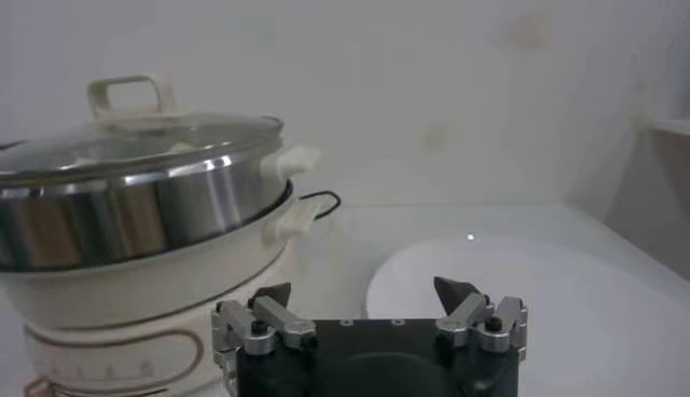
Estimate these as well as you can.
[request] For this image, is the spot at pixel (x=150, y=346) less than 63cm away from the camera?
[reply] Yes
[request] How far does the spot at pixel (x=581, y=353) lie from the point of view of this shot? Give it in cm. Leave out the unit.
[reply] 34.1
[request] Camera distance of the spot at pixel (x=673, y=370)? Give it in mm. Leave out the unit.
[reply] 309
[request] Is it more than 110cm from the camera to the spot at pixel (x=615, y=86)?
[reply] No
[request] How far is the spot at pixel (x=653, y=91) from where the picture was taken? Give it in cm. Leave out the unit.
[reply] 63.6
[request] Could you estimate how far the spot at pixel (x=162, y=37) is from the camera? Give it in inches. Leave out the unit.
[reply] 26.3
